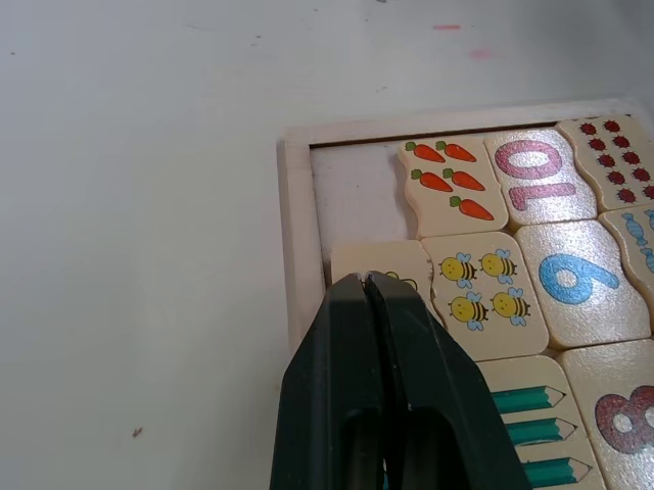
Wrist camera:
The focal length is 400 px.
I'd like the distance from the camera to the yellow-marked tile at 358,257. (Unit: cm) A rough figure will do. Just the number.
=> 11
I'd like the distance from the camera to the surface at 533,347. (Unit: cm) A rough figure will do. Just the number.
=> 10
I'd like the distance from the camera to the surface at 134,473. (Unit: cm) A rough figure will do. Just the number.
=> 9
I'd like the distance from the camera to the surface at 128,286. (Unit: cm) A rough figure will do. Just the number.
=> 12
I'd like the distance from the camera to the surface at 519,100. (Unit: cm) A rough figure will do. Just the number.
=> 15
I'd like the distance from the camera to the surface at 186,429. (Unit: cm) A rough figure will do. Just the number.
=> 10
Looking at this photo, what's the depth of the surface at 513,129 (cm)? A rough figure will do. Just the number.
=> 14
